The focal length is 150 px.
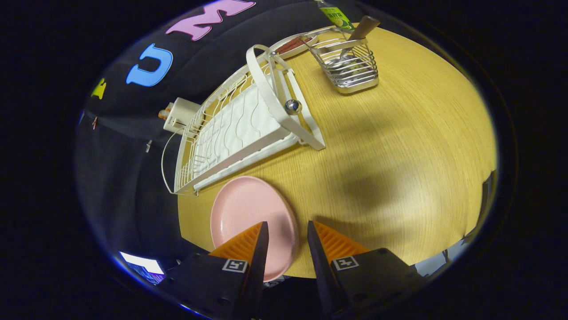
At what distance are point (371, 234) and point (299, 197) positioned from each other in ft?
0.351

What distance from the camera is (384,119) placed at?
13.8cm

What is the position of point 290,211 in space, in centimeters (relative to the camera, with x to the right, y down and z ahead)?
(0.4, 6.4, 16.9)

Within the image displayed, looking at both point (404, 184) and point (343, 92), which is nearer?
point (404, 184)

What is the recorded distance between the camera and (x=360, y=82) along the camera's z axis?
0.486ft

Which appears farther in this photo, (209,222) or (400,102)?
(209,222)

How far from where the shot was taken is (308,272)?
147mm

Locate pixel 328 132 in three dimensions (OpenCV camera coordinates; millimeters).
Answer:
(53, -50, 182)

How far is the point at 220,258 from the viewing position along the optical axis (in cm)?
6.4

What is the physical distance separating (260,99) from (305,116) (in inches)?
6.04

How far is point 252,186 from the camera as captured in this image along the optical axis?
0.228 meters

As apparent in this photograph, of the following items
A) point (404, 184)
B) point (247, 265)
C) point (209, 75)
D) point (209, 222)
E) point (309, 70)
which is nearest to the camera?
point (247, 265)

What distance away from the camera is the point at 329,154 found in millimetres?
175

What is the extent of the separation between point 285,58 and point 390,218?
44.0 cm

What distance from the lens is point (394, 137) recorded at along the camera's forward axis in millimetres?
129

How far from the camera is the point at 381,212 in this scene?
123 mm

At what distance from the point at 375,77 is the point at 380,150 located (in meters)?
0.114

